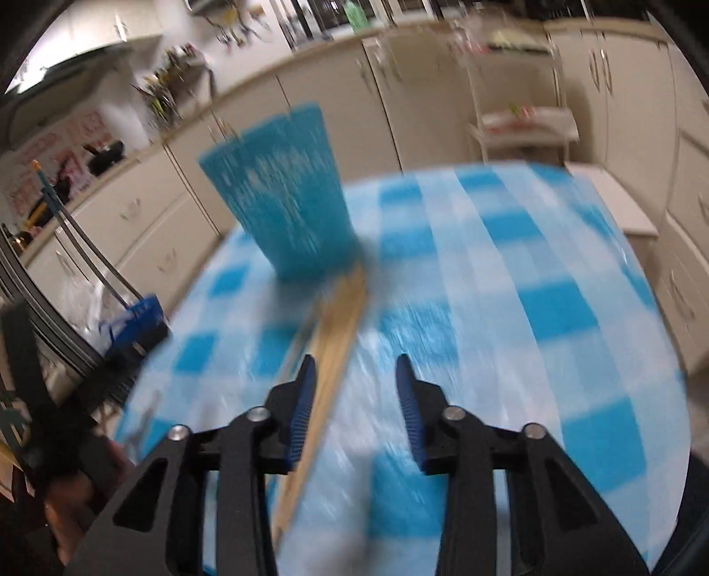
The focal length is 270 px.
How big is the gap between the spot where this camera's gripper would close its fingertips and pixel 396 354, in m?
0.066

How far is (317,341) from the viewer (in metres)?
0.217

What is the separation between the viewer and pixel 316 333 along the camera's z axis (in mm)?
225

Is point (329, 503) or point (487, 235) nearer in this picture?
point (329, 503)

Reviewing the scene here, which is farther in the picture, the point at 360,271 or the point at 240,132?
the point at 240,132

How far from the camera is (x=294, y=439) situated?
76mm

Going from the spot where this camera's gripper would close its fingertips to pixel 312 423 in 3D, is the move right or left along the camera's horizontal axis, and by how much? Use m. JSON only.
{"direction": "left", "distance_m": 0.031}

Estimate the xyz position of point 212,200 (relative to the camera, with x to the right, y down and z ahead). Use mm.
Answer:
(-804, -536, 1303)

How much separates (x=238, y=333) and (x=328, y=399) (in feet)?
0.424

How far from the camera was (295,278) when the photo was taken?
28.3 cm

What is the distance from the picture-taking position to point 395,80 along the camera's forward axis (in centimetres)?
76.6

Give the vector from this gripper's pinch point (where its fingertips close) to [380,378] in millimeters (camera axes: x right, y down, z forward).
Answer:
(15, 19, 51)

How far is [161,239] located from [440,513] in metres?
1.444

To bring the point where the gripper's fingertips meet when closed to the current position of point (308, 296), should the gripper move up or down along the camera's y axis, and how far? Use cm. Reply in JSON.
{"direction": "up", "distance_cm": 3.6}

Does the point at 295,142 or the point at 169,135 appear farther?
the point at 169,135

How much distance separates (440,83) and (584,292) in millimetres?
972

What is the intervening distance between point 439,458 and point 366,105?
1.137m

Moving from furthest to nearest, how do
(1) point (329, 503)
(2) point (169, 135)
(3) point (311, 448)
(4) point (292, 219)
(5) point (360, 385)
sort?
(2) point (169, 135)
(4) point (292, 219)
(5) point (360, 385)
(3) point (311, 448)
(1) point (329, 503)

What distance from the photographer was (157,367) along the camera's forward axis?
0.827 ft

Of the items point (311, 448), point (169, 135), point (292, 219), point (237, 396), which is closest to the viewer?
point (311, 448)

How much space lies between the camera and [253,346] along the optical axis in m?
0.236

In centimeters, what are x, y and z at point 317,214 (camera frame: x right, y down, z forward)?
(-3.5, -7.4, 23.6)

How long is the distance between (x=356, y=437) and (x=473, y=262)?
0.173 meters

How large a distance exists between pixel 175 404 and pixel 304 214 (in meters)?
0.222

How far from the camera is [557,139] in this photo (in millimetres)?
601

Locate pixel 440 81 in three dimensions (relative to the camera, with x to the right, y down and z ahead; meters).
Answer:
(0.305, -0.784, 0.728)

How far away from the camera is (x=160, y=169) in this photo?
1.028m
